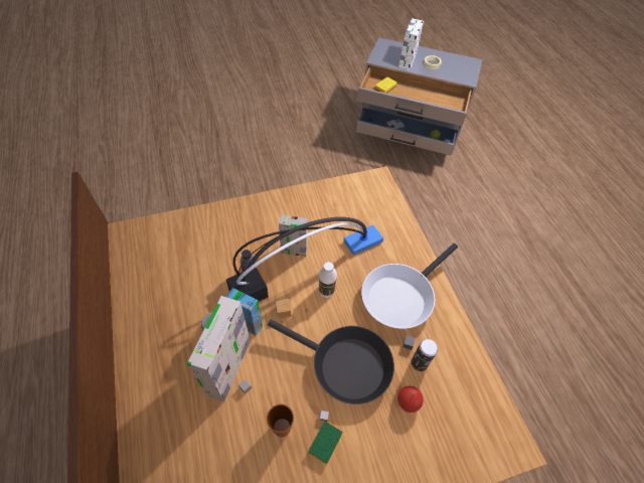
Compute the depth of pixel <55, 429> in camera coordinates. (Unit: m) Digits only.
1.81
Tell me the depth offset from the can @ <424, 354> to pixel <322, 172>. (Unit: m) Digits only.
1.42
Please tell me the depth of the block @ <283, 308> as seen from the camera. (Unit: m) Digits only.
1.42
